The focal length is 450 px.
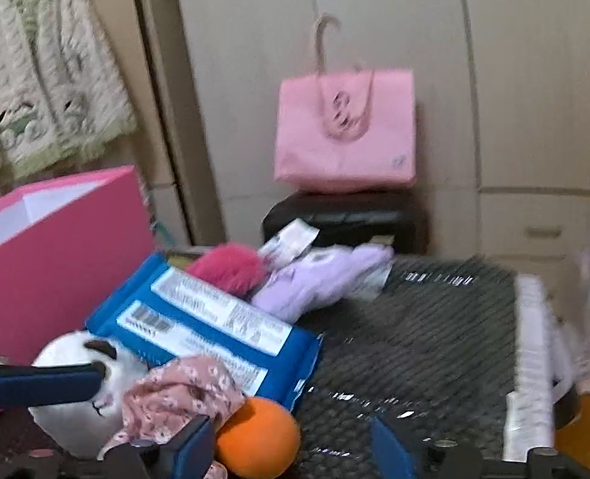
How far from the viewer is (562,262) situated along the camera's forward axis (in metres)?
1.091

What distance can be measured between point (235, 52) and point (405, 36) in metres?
0.425

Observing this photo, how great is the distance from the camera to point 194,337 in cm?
25.7

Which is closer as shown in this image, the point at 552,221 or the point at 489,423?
the point at 489,423

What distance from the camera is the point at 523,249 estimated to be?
1.113 meters

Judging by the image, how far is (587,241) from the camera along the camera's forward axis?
1.047 m

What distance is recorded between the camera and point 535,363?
0.859 feet

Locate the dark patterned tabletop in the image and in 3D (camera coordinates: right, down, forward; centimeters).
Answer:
[421,339], at (8.6, 6.6, 29.5)

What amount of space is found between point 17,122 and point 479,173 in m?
1.182

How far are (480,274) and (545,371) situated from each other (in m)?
0.123

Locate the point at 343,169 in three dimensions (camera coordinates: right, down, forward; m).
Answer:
(0.107, -0.158, 1.003)

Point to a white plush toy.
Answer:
(73, 411)

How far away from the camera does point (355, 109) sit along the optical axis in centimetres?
99.7

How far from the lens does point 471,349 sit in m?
0.277

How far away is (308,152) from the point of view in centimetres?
103.2

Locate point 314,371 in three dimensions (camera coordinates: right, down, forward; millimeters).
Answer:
(12, 82, 276)

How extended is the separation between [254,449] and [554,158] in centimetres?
109.7

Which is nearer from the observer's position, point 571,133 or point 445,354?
point 445,354
